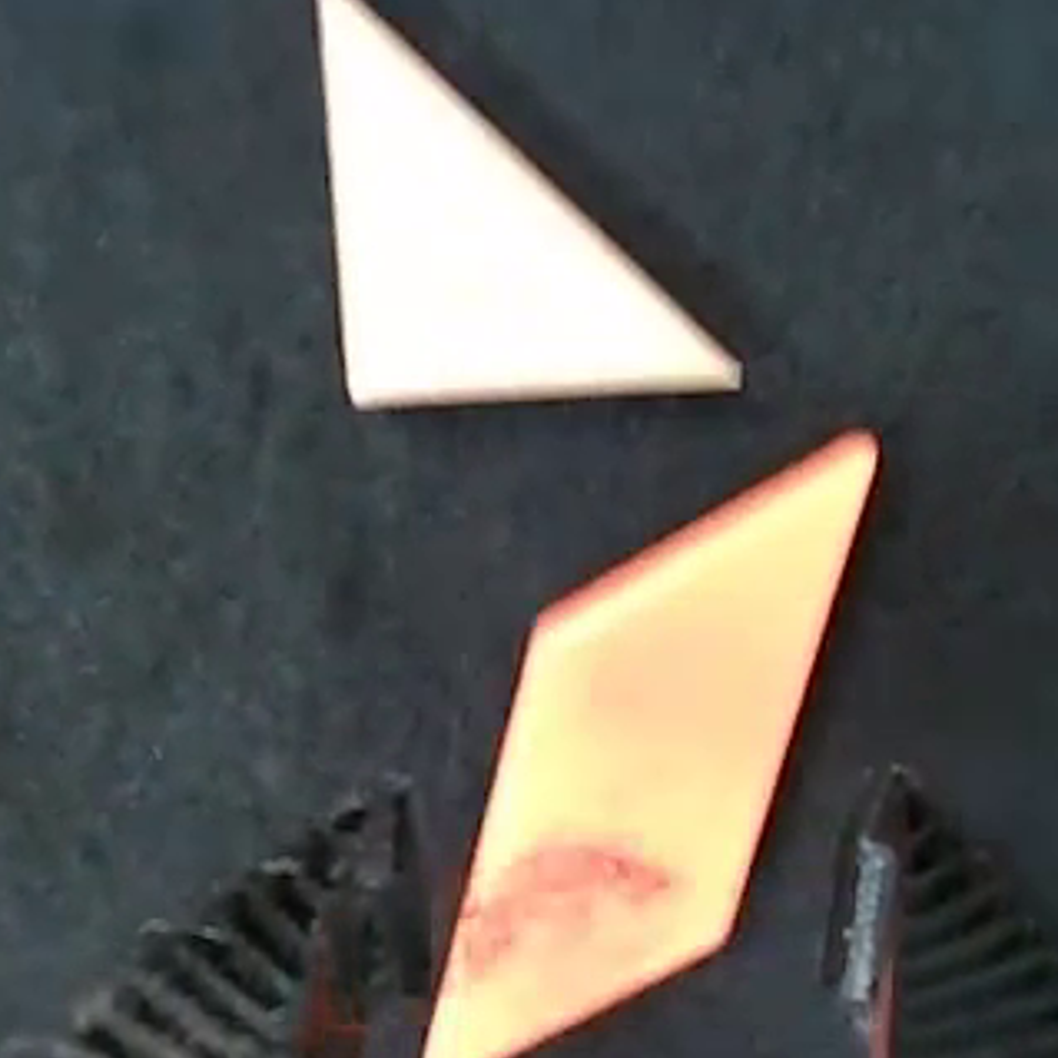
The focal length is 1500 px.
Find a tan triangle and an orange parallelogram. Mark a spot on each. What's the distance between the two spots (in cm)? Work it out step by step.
Tan triangle: pixel (482, 290), depth: about 13.5 cm
Orange parallelogram: pixel (664, 671), depth: about 14.2 cm
Offset in the image plane: about 3.8 cm
Depth offset = 14.2 - 13.5 = 0.7 cm
Straight-line distance = sqrt(offset in the image plane^2 + depth offset^2) = sqrt(3.8^2 + 0.7^2) = 3.9 cm
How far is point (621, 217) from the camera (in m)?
0.141
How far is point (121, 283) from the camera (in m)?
0.145
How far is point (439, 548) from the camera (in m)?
0.149
